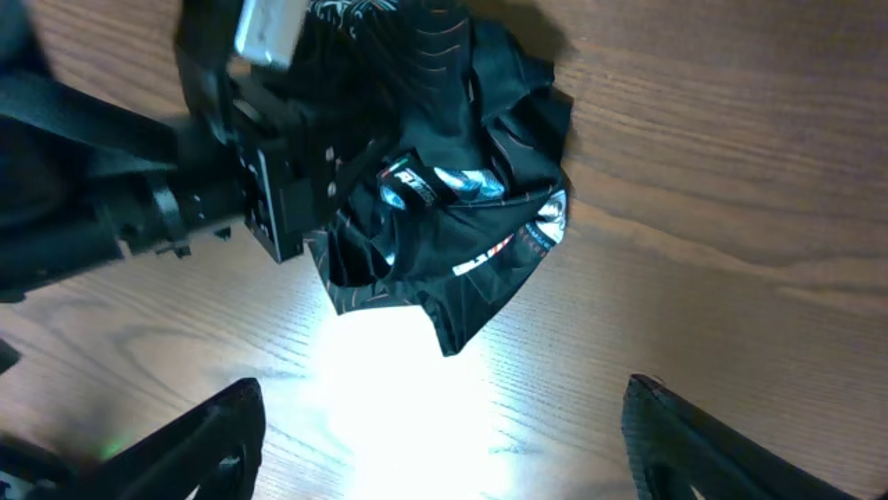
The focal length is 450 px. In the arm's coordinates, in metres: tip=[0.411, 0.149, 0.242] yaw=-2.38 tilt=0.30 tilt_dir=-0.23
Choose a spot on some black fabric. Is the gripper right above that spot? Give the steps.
Black fabric: pixel (433, 243)
Spot straight below the gripper: (495, 245)
Gap right in the image ≈ -0.040 m
Gap up in the image ≈ 0.001 m
Image right, in the arm's axes = (cos(yaw), sin(yaw)) = (cos(-2.38), sin(-2.38)) = (-0.724, -0.690)
Image up, in the arm's axes = (-sin(yaw), cos(yaw)) = (0.690, -0.724)
Move = gap right × image right + gap up × image up = -0.040 × (-0.724, -0.690) + 0.001 × (0.690, -0.724) = (0.030, 0.027) m
New position = tip + move = (0.411, 0.149) + (0.030, 0.027) = (0.441, 0.176) m
Length of the move = √(0.030² + 0.027²) = 0.040 m
Lined up (within 0.02 m)? 0.040 ≥ 0.02, so no
